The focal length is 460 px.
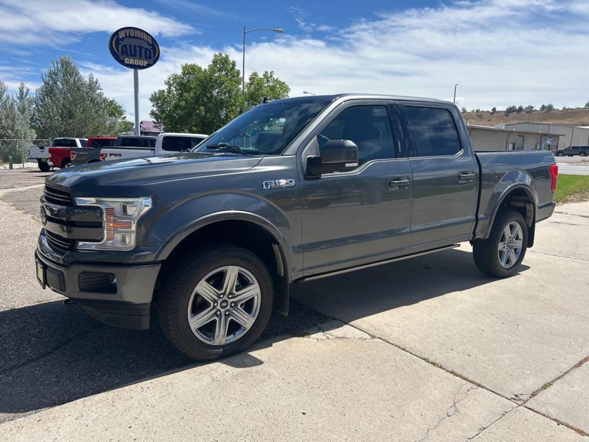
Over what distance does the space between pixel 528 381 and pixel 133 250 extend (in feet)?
9.35

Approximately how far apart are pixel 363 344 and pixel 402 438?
3.89ft

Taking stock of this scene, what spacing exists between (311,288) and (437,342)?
1.75 metres

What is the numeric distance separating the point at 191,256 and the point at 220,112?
88.7 feet

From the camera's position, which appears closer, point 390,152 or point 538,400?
point 538,400

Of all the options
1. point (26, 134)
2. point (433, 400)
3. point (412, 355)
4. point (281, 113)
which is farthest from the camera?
point (26, 134)

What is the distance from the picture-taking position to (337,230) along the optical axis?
388 centimetres

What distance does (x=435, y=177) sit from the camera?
4.58m

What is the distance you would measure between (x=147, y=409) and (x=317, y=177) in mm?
2068

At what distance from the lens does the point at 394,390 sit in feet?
10.0

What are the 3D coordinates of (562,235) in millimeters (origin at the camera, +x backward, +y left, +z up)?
(-8375, -4915, -259)

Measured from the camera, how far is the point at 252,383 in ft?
10.2

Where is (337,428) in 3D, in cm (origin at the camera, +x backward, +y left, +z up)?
(-263, -25, -120)

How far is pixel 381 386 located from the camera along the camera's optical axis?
3084mm

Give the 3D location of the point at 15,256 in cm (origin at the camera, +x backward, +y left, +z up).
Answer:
(-618, 378, -48)

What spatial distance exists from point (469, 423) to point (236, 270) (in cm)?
181

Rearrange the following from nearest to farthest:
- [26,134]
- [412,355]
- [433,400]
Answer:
[433,400]
[412,355]
[26,134]

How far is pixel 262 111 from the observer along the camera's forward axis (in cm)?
458

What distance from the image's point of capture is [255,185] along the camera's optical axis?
3395 mm

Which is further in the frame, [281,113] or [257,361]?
[281,113]

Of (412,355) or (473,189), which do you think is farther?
(473,189)

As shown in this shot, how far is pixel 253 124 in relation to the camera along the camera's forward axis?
4387mm

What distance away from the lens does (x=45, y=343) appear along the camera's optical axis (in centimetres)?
365
